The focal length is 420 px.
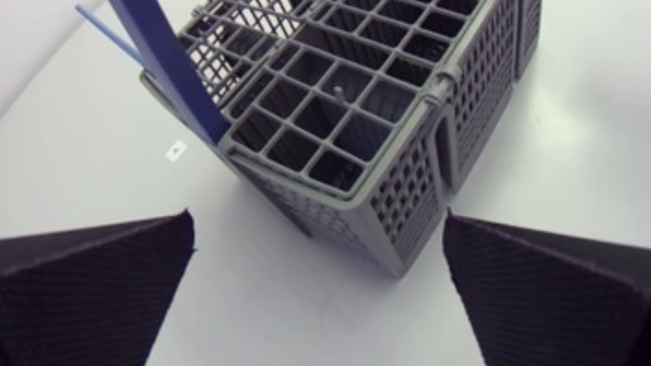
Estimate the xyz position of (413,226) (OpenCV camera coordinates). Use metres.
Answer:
(0.043, 0.022, 0.203)

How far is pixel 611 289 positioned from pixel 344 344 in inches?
8.01

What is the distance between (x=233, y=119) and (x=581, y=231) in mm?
201

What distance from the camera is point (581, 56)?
261 millimetres

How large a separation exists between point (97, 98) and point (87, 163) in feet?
0.299

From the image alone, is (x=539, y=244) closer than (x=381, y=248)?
Yes

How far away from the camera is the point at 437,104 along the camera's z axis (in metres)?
0.143

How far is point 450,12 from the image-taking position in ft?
0.519

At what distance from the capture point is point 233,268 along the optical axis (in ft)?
0.897

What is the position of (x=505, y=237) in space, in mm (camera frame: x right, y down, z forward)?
(35, 12, 77)

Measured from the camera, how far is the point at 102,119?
1.297 feet

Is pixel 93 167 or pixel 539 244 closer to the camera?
pixel 539 244

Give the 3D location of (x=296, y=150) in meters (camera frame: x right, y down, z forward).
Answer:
(-0.011, -0.012, 0.159)

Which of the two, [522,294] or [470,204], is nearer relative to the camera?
[522,294]

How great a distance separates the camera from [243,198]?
29.6 cm

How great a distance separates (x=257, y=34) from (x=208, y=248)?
16.0 cm

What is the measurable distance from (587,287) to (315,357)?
0.205m

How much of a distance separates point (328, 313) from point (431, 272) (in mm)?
64

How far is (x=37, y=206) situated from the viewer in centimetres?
36.8

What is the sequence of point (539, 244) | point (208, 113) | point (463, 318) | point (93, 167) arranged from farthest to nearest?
point (93, 167) > point (463, 318) > point (208, 113) > point (539, 244)

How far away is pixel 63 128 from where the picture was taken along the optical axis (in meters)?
0.414

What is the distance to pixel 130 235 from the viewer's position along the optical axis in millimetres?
76

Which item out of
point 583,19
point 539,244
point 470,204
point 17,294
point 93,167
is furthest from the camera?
point 93,167
